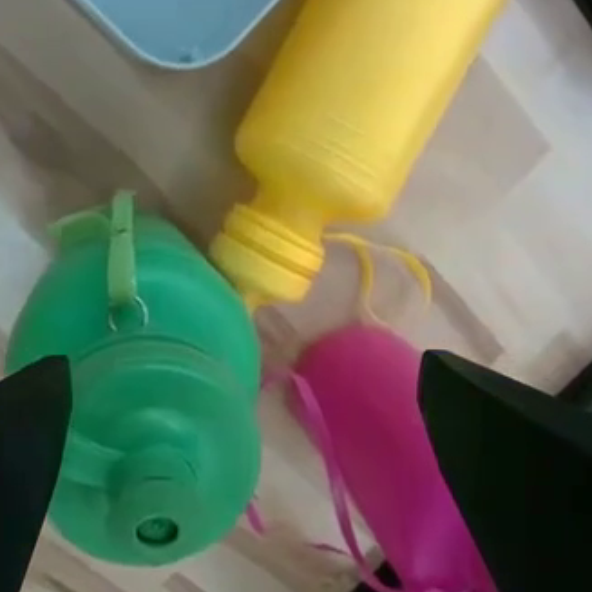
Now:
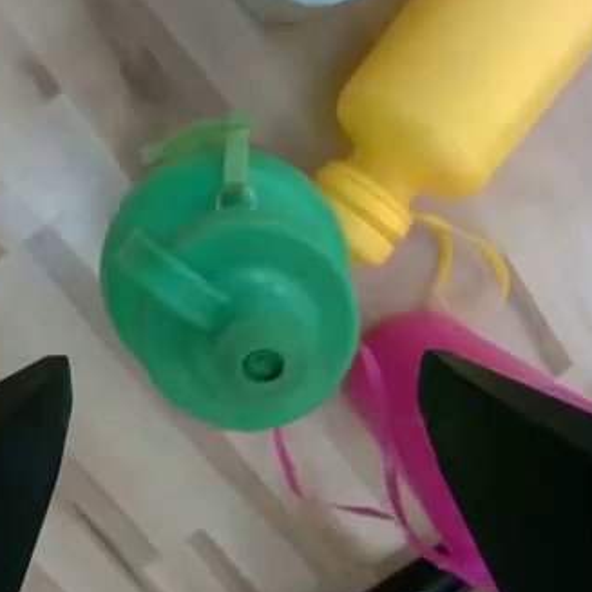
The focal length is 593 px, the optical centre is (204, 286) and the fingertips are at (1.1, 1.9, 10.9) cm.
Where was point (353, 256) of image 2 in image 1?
[271, 299]
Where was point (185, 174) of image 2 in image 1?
[77, 280]
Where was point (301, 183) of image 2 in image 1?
[197, 269]
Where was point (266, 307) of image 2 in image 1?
[159, 463]
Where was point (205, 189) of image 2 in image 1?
[98, 295]
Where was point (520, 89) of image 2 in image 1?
[406, 116]
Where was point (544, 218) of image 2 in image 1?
[454, 216]
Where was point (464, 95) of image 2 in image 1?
[353, 130]
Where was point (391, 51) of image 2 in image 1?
[277, 97]
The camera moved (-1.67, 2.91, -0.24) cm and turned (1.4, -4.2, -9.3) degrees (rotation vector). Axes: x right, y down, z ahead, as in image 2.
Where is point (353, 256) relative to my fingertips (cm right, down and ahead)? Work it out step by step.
In image 1: (271, 299)
Lens distortion: small
With the camera's turn undone = (271, 299) rotated by (-1.4, 4.2, 9.3) degrees = (311, 328)
Disparity in y = 328 - 256 = 72 px
Pixels from centre = 328 - 286 = 42 px
Depth = (focal length * move down - pixels from centre * move ahead) / disparity = (593 * 2.91 - 42 * (-0.24)) / 72 = (1725.63 - (-10.08)) / 72 = 1735.71 / 72 = 24.1 cm
Right of the camera = (x - centre x) * depth / focal length = (353 - 204) * 24.1 / 593 = 6.1 cm
Down from the camera = (y - centre y) * depth / focal length = (256 - 286) * 24.1 / 593 = -1.2 cm
Offset = (right, down, depth) - fingertips = (6.1, -1.2, 24.1) - (1.1, 1.9, 10.9) = (5.0, -3.1, 13.2) cm
Would the fingertips close on that exact spot? no
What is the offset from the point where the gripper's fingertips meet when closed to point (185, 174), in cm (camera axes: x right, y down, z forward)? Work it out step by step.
In image 1: (77, 280)
Lens distortion: small
With the camera's turn undone = (77, 280) rotated by (-1.4, 4.2, 9.3) degrees = (123, 278)
Disparity in y = 278 - 174 = 104 px
Pixels from centre = 278 - 286 = -8 px
Depth = (focal length * move down - pixels from centre * move ahead) / disparity = (593 * 2.91 - (-8) * (-0.24)) / 104 = (1725.63 - 1.92) / 104 = 1723.71 / 104 = 16.6 cm
Right of the camera = (x - centre x) * depth / focal length = (185 - 204) * 16.6 / 593 = -0.5 cm
Down from the camera = (y - centre y) * depth / focal length = (174 - 286) * 16.6 / 593 = -3.1 cm
Offset = (right, down, depth) - fingertips = (-0.5, -3.1, 16.6) - (1.1, 1.9, 10.9) = (-1.6, -5.0, 5.7) cm
Would the fingertips close on that exact spot? no
